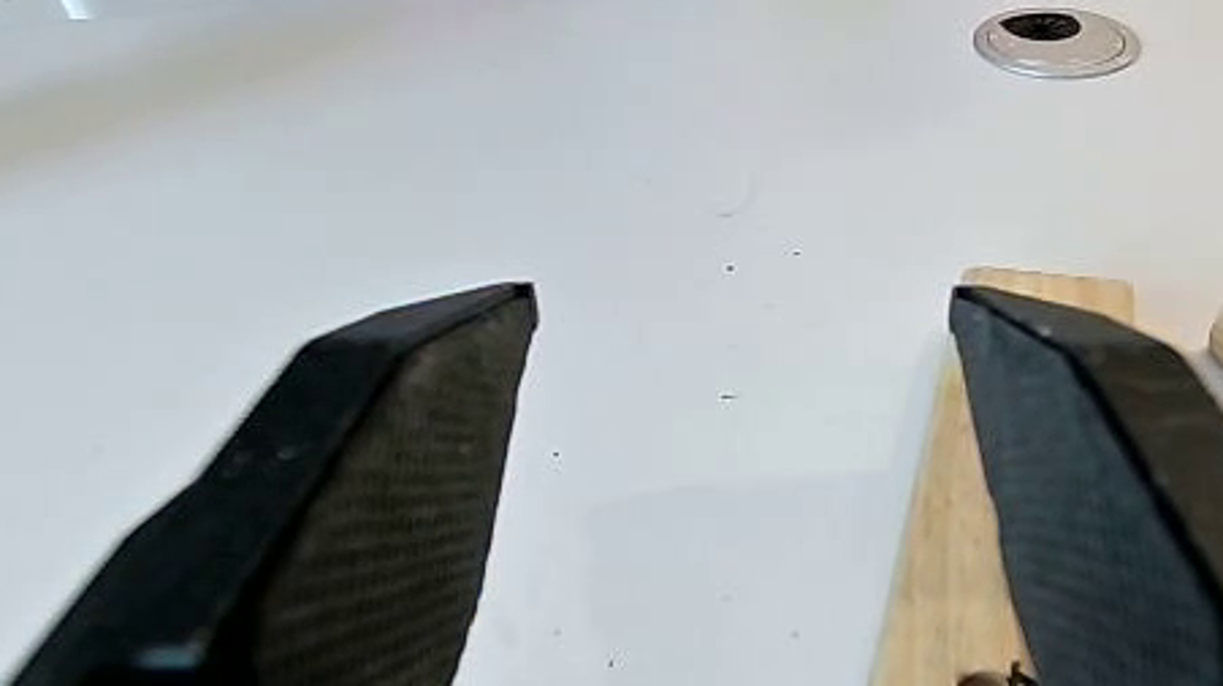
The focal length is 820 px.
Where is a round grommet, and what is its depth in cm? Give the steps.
Position in the image: (1037, 42)
Opposite edges: (974, 43), (1137, 43)
Span in pixels = 1137 - 974 = 163 px
Physical span: about 5.9 cm
Distance = focal length * physical span / span in pixels = 820 * 5.9 / 163 = 29.7 cm
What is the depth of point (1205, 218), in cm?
22.6
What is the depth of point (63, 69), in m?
0.36
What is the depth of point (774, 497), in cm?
16.5
